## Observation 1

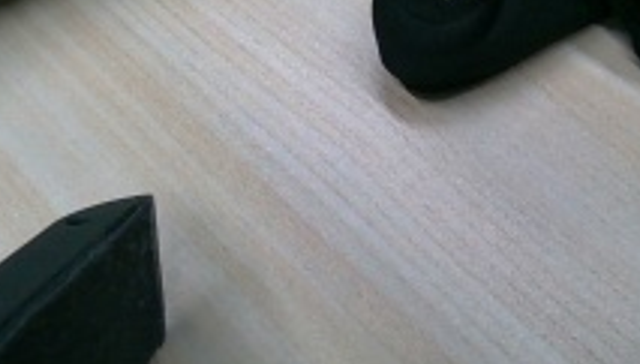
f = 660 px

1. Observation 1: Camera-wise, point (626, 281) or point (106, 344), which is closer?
It looks like point (106, 344) is nearer.
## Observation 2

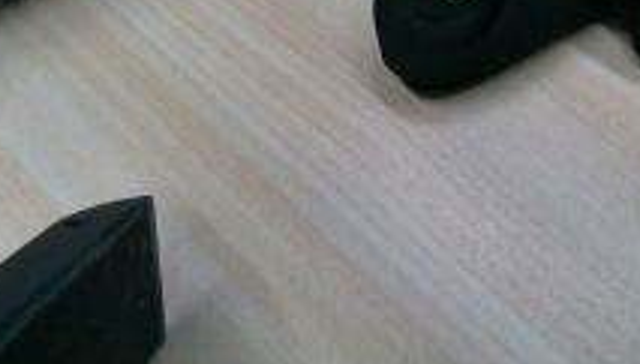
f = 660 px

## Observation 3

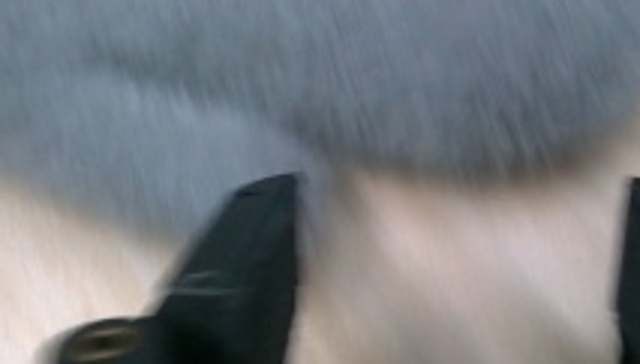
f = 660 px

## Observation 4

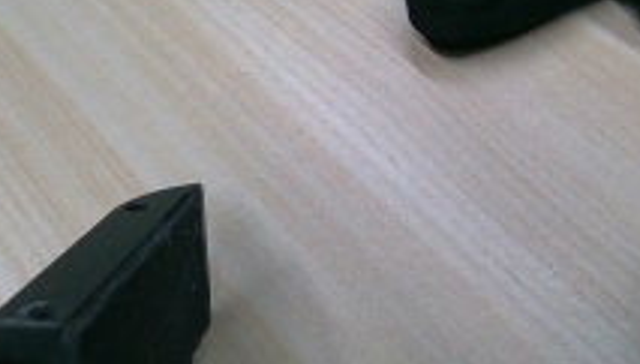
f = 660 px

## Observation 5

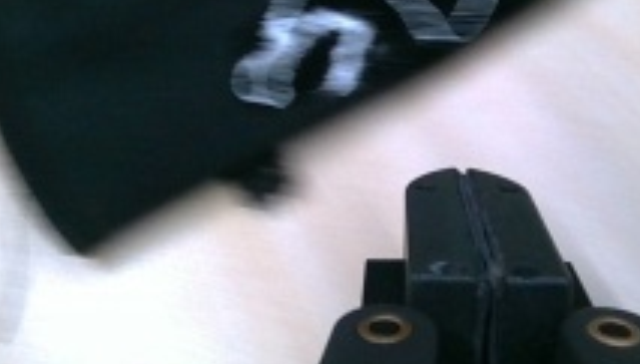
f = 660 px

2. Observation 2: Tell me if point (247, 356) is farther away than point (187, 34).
No.
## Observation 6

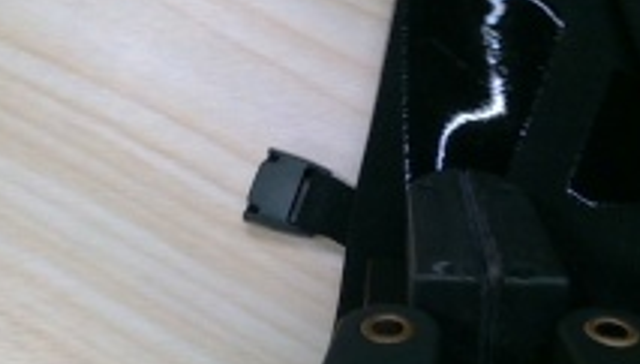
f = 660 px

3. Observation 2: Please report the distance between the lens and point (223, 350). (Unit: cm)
Depth: 10.1 centimetres.
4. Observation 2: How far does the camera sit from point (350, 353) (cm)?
Point (350, 353) sits about 9.8 centimetres away.
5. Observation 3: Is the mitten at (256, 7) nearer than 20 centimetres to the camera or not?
Yes.
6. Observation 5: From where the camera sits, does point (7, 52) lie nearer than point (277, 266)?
No.
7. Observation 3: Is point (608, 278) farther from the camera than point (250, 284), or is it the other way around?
Point (608, 278), by depth.
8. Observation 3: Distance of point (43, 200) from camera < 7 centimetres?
No.
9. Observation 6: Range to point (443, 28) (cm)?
Estimated at 11.9 centimetres.
